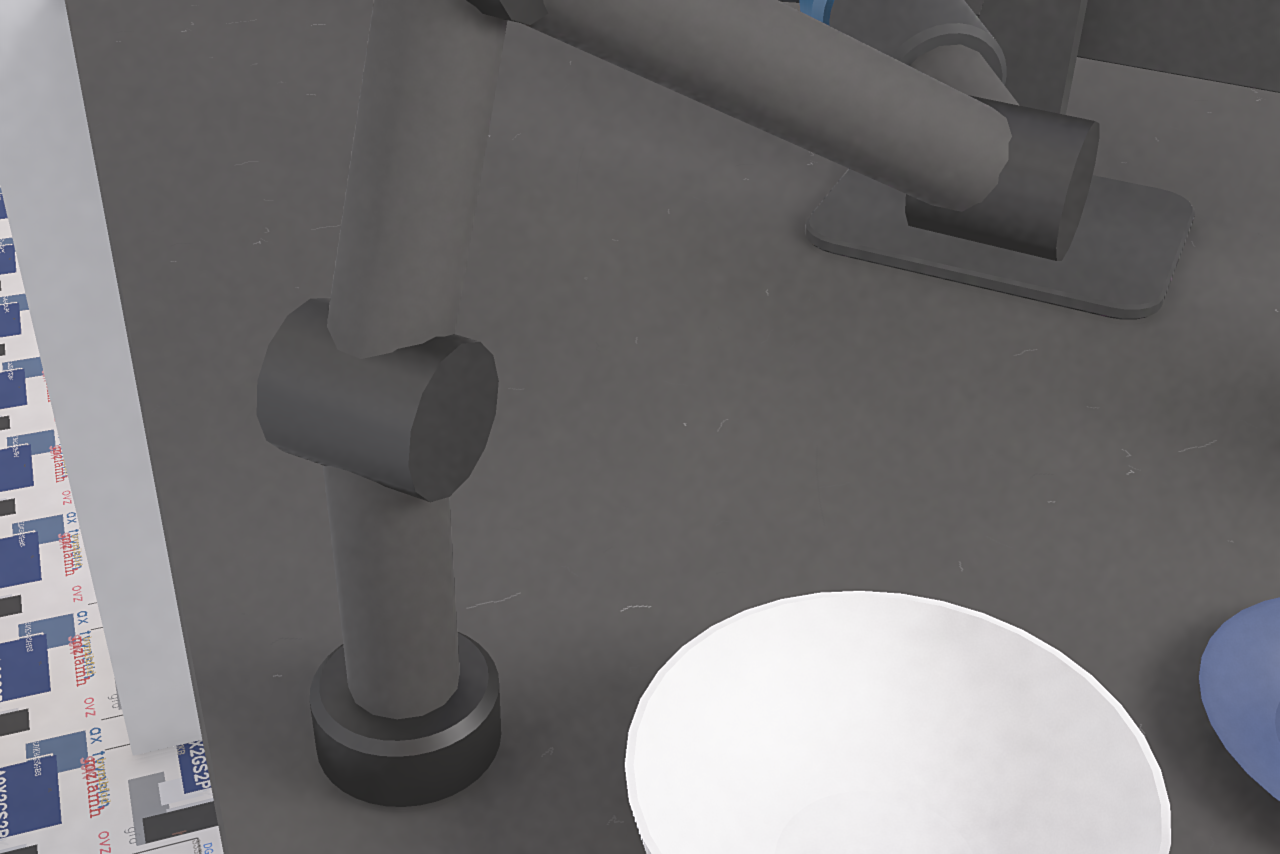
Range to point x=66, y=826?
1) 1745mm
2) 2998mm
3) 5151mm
1)
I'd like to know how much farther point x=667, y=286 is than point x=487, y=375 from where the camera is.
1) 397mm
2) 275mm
1)
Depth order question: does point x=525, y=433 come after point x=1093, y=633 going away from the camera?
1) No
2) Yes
2)
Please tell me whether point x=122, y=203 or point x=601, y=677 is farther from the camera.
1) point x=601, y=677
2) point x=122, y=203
2)
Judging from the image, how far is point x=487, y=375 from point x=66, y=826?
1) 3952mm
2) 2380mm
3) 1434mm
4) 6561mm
3)
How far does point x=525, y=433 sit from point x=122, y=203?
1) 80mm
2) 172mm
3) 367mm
3)
